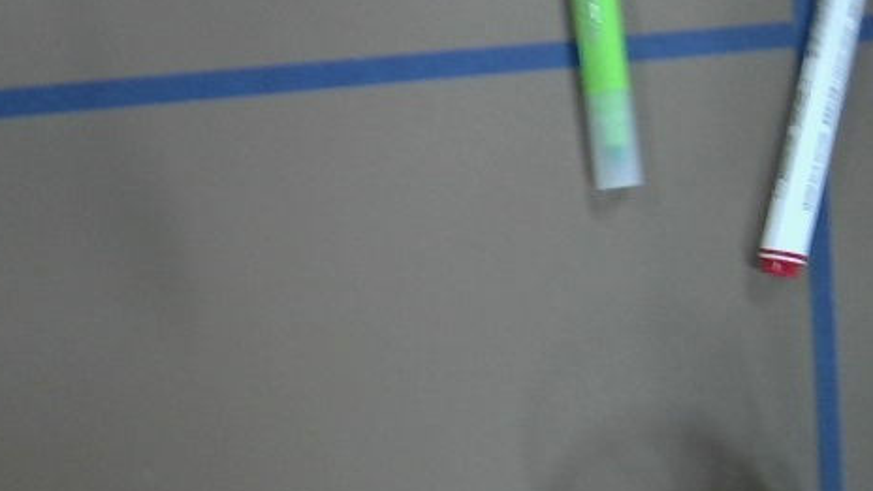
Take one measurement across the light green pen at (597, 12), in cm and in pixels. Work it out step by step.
Real size ≈ 1.6 cm
Edges: (572, 16), (619, 10)
Apparent size = sqrt((619 - 572)^2 + (16 - 10)^2) = 47 px
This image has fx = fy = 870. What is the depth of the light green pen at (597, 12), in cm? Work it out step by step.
Distance = focal length * real size / apparent size = 870 * 1.6 / 47 = 29.6 cm
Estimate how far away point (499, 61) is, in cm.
32.0
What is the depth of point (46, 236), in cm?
30.5
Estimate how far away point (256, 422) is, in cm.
31.7
